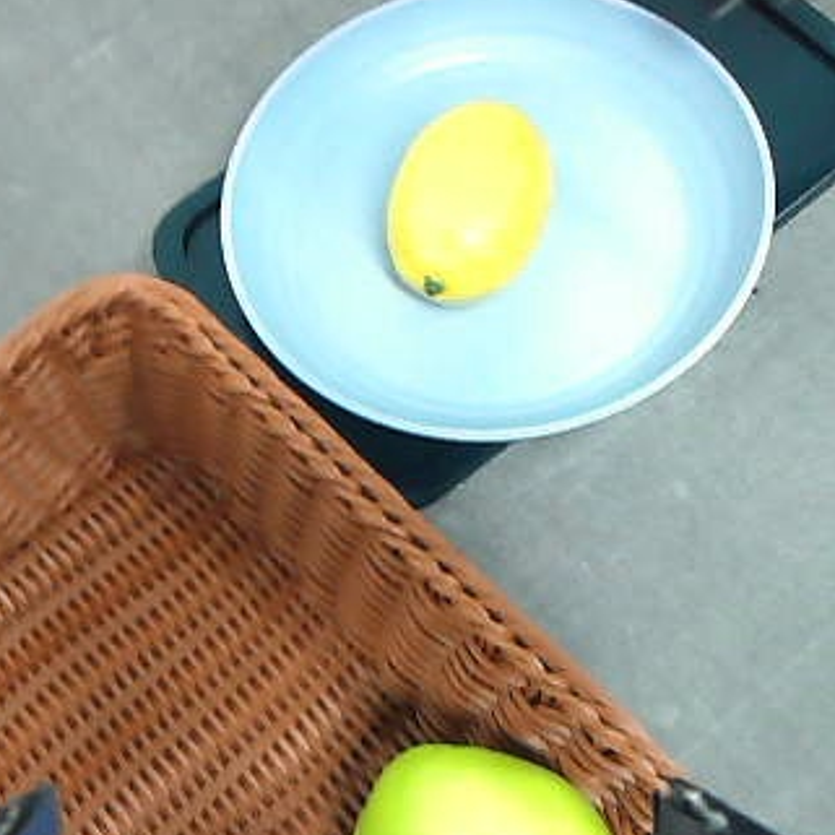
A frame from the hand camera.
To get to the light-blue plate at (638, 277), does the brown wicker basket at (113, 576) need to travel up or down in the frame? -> up
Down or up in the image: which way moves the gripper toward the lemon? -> up
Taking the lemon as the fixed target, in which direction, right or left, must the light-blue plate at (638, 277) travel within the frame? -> left
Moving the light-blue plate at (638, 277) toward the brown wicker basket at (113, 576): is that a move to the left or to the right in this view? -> left
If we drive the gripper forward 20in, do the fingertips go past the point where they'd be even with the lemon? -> yes
